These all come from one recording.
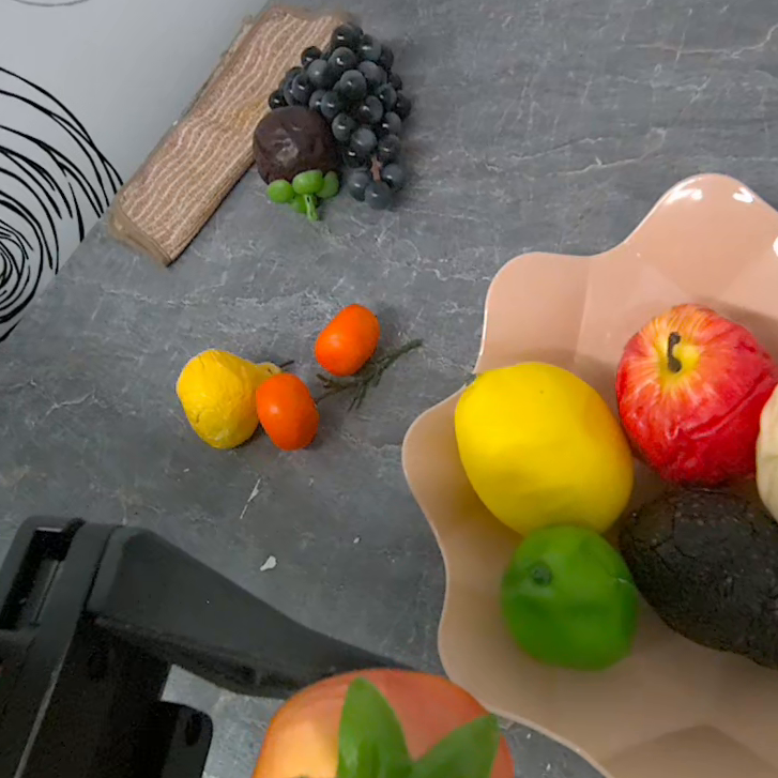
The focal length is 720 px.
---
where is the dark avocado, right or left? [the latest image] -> right
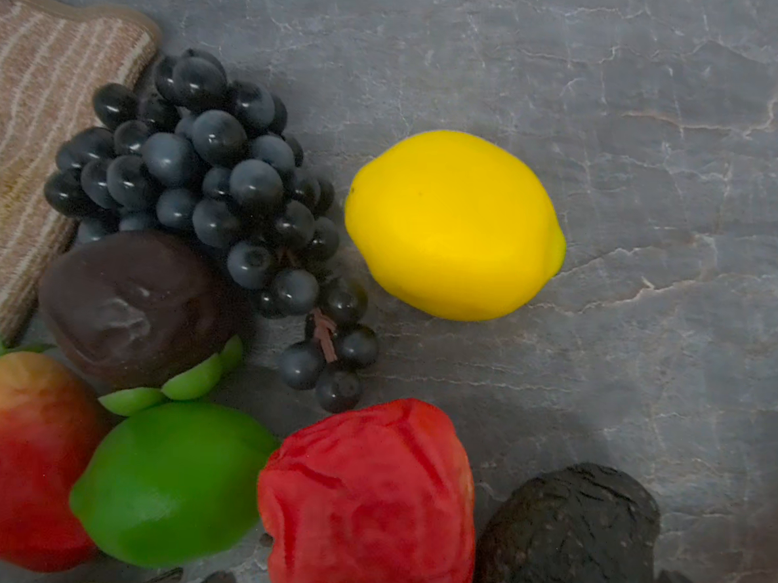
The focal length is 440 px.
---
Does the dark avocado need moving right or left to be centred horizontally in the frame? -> left
